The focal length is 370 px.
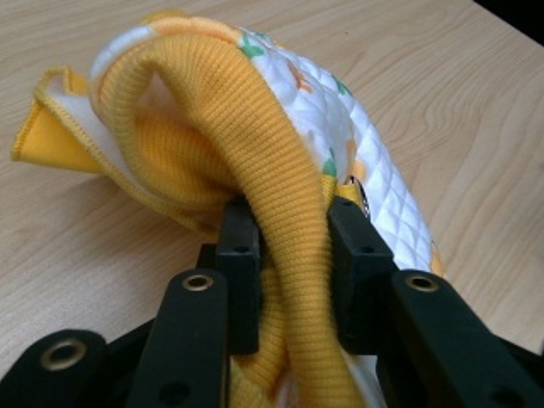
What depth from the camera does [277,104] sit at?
8.9 cm

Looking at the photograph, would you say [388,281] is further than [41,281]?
No

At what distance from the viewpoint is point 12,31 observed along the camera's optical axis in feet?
0.77

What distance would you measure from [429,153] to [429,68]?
0.09 meters

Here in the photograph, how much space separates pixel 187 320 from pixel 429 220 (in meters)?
0.19

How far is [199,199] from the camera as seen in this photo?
0.11 m

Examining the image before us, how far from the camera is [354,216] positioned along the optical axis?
0.298 ft

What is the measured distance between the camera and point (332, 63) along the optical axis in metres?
0.28

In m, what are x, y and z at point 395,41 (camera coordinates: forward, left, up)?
(0.308, -0.101, 0.134)

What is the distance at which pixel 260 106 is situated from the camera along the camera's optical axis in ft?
0.28

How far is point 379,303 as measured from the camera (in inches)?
3.07

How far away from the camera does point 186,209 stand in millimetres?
118

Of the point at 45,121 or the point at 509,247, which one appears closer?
the point at 45,121

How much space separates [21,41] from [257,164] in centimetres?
23.7

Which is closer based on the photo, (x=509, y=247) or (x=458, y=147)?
(x=509, y=247)

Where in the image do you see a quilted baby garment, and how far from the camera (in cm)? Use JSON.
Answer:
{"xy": [291, 145], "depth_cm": 8.9}

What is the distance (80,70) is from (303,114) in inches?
7.69

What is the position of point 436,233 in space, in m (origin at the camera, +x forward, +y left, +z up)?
(0.219, -0.095, -0.017)
